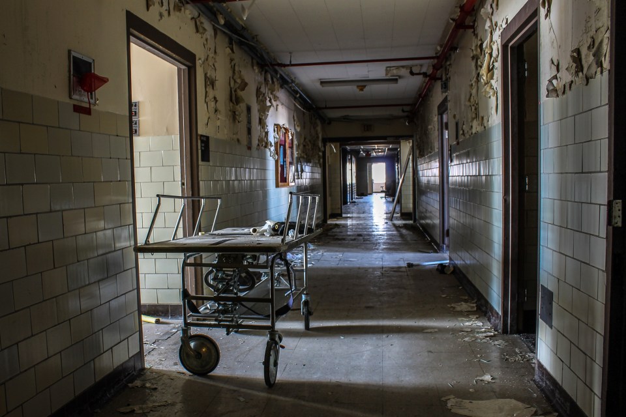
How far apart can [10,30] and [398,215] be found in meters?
12.7

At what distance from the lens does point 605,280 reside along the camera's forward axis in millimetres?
1832

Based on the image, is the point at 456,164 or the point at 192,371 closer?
the point at 192,371

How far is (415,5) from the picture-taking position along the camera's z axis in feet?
14.8

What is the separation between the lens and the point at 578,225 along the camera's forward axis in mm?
2105

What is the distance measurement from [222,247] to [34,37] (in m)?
1.30

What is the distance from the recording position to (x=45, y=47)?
85.8 inches

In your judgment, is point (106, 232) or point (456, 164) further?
point (456, 164)

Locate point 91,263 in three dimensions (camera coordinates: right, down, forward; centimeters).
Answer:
(-117, 29, 248)

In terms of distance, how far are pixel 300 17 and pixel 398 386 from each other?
3.71m

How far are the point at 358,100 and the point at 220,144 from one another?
5.81 meters

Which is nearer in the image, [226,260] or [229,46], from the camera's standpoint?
[226,260]

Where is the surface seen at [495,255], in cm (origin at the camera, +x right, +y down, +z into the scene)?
(143, 37, 367)

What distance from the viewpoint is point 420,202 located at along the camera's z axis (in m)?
10.6

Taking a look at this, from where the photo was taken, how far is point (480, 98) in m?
4.00

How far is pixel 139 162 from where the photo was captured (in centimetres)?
403

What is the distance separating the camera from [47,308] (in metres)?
2.13

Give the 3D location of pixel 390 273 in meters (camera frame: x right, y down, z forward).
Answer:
(0.94, 0.79, 5.70)

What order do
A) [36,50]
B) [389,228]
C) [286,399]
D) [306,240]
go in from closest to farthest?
[36,50], [286,399], [306,240], [389,228]

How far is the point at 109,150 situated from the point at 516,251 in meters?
2.78

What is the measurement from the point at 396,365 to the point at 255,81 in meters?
4.10

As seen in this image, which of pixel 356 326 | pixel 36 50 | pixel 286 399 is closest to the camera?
pixel 36 50

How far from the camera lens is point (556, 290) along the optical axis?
238 cm
